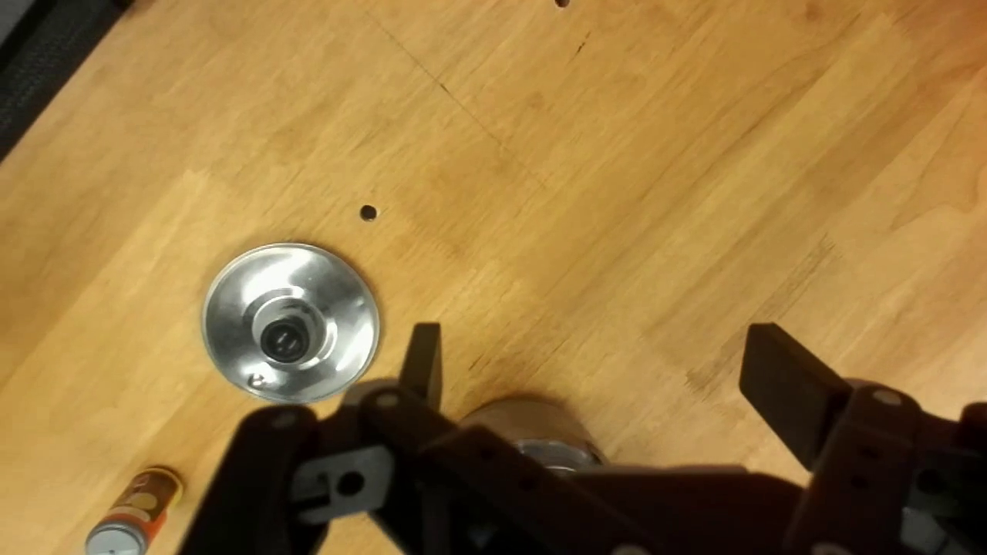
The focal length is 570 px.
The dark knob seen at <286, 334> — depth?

Approximately 30 cm.

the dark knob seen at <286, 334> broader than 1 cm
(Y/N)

Y.

